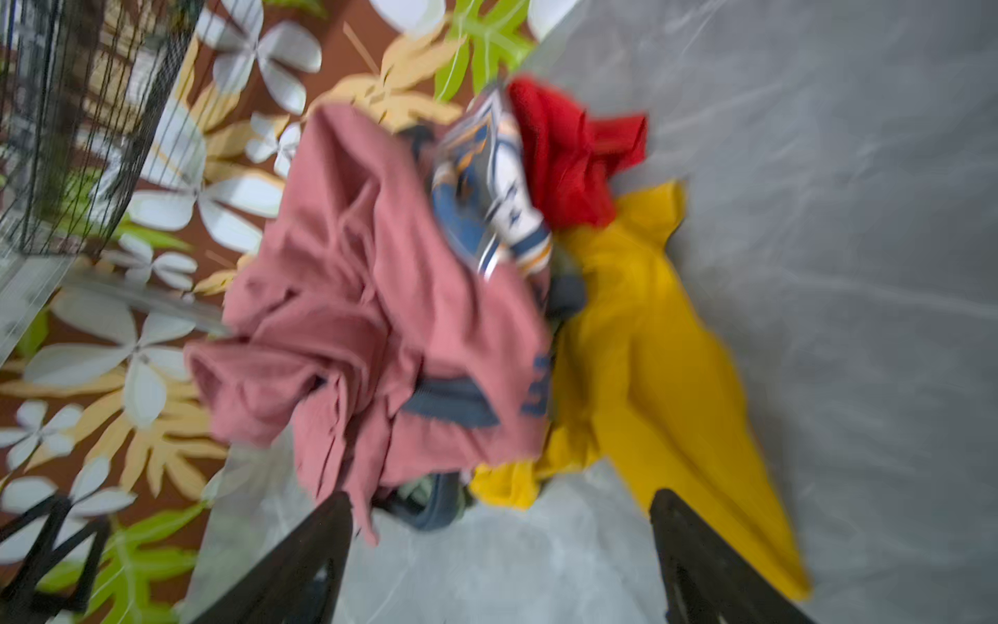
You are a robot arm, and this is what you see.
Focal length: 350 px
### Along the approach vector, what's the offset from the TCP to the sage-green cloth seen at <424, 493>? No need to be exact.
10 cm

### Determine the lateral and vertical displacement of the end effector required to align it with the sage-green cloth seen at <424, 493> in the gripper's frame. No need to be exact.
5 cm to the left and 13 cm down

